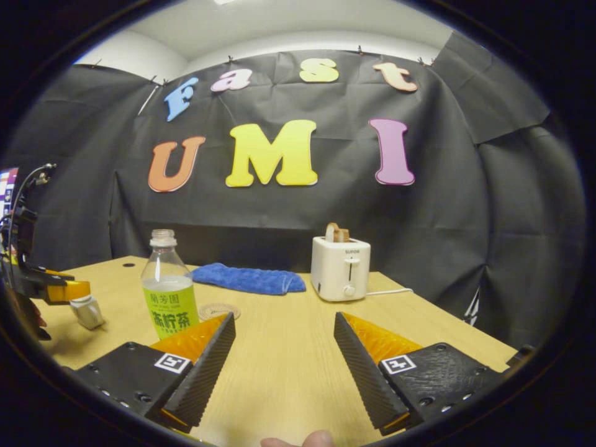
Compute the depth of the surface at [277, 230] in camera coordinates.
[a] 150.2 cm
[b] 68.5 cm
[b] 68.5 cm

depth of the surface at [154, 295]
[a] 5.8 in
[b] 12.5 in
[a] 5.8 in

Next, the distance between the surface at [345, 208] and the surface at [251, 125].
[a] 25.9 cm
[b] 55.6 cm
[b] 55.6 cm

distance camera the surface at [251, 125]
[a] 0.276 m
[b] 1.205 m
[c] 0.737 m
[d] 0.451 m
[c] 0.737 m

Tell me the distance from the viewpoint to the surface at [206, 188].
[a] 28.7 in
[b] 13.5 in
[a] 28.7 in

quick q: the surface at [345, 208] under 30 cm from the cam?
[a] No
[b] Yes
[a] No

